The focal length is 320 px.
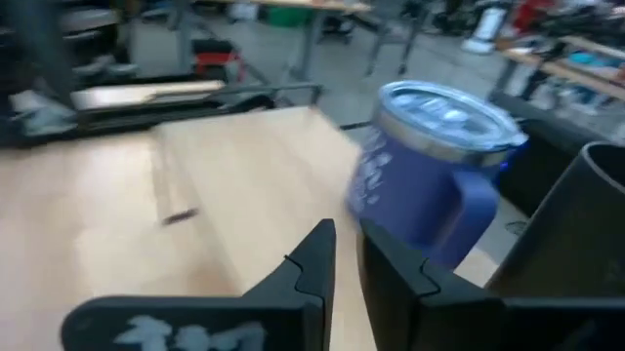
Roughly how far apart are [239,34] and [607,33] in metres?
3.218

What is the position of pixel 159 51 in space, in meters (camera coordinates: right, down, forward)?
(-1.354, -1.108, 2.753)

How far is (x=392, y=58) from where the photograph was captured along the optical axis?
402.9 cm

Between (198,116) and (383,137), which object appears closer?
(383,137)

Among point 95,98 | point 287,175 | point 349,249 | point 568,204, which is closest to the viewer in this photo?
point 568,204

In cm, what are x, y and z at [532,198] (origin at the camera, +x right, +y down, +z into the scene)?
(141.3, 13.9, 201.8)

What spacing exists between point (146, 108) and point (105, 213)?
0.821 ft

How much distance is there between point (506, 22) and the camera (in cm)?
425.4

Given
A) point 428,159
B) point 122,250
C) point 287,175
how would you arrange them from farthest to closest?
point 122,250
point 287,175
point 428,159

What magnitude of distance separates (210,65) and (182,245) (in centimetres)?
226.7

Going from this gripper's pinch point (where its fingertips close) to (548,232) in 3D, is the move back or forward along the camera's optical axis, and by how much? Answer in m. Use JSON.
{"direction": "forward", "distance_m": 0.049}

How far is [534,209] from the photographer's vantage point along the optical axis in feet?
6.602

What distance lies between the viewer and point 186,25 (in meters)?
2.218

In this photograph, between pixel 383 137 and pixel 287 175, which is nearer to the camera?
pixel 383 137

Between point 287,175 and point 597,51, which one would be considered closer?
point 287,175

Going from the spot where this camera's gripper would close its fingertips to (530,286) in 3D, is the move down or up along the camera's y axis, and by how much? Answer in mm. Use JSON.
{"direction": "down", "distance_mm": 41}

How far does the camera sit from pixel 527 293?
17.2 centimetres

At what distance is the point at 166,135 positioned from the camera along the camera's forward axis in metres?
0.312

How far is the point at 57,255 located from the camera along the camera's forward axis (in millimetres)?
344

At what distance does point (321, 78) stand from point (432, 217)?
118.65 inches

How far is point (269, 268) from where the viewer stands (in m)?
0.216

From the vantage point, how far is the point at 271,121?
1.231 feet

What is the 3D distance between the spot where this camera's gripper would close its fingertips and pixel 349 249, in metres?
0.140

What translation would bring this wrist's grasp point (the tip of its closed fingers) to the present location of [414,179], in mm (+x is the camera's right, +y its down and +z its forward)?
(57, -17, 102)

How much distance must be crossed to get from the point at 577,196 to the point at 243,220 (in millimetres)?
204

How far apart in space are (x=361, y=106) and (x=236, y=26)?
209.1 centimetres

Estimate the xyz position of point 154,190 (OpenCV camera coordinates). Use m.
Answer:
(-0.227, 0.020, 0.449)
